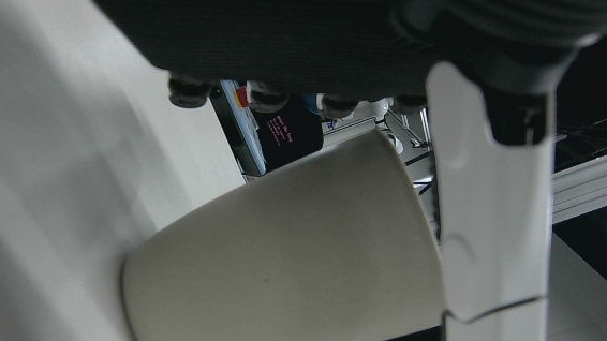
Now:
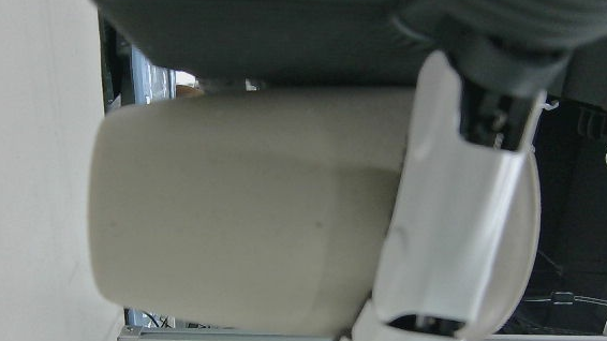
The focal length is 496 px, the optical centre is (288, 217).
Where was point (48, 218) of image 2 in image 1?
hidden
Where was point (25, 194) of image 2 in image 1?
[215, 186]
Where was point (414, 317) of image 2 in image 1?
on the gripper
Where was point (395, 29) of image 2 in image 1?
on the gripper
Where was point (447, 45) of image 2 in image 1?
on the gripper
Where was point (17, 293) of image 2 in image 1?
hidden
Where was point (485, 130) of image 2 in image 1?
on the gripper
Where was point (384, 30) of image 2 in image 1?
on the gripper
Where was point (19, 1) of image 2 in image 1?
hidden
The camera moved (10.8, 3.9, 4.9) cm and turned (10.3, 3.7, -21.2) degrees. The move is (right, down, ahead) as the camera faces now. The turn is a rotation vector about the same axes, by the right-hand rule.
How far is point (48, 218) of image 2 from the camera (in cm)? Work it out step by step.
Same point in image 1: hidden, so can't triangulate
Depth ~ 41.0 cm
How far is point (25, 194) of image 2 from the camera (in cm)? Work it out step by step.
Same point in image 1: (215, 186)
Lens distortion: small
Without the rotation = (215, 186) rotated by (-10.3, -3.7, 21.2) degrees = (183, 243)
Parallax in x = 183 - 25 = 158 px
Pixels from centre = 183 - 288 = -105 px
Depth = (focal length * move right - pixels from centre * move ahead) / parallax = (496 * 10.8 - (-105) * 4.9) / 158 = (5356.8 - (-514.5)) / 158 = 5871.3 / 158 = 37.2 cm
